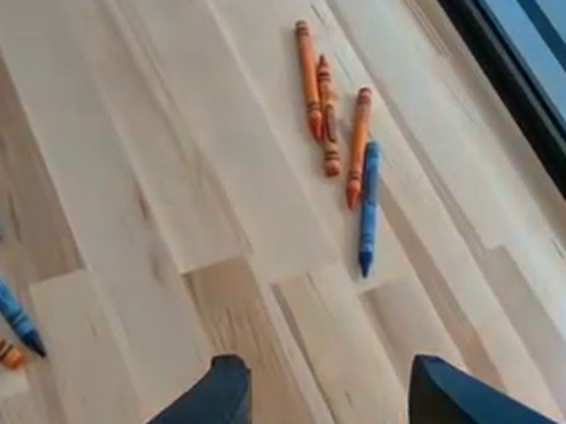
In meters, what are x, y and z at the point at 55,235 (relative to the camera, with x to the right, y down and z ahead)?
(-0.117, 0.012, 0.332)

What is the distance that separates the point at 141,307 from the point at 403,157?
0.20 metres

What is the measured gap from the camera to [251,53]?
1.414 ft

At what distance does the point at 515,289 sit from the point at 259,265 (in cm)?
16.6

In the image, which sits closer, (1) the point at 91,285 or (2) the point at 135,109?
(1) the point at 91,285

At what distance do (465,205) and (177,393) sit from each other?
22.4cm

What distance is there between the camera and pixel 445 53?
0.49m

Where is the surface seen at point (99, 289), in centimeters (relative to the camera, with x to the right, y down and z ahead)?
(-9.3, 3.9, 32.5)

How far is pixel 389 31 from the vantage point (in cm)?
48.1

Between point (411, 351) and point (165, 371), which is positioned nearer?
point (165, 371)

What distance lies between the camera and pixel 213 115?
39.8cm

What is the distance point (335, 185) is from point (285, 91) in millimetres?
72

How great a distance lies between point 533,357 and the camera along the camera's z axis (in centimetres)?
38.3

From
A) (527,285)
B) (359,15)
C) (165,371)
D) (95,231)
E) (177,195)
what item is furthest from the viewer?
(359,15)

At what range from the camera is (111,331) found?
1.038 ft

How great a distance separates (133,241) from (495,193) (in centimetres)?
24.2

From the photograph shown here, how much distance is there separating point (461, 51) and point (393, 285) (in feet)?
0.69

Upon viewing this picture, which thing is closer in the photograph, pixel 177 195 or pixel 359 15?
pixel 177 195

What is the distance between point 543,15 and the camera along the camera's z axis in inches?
82.37

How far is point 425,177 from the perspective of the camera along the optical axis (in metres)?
0.43

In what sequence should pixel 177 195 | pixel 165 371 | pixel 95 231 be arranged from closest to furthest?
pixel 165 371, pixel 95 231, pixel 177 195

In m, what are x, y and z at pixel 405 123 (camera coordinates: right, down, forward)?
(0.082, -0.059, 0.443)

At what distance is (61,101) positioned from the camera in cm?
37.1
